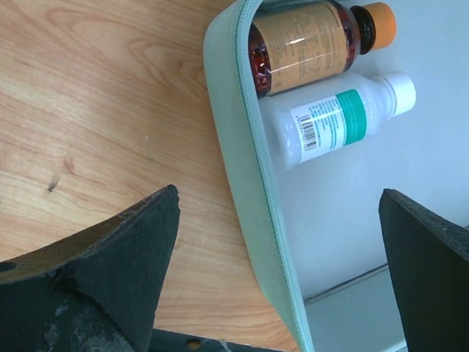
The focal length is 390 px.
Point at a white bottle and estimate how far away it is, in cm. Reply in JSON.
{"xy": [321, 116], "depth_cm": 21.7}
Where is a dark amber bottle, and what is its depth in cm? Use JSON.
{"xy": [310, 39], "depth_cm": 20.7}
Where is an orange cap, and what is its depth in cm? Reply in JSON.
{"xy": [378, 10], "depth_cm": 23.2}
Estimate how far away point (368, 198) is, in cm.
29.0
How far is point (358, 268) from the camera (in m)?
0.296
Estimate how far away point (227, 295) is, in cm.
27.2
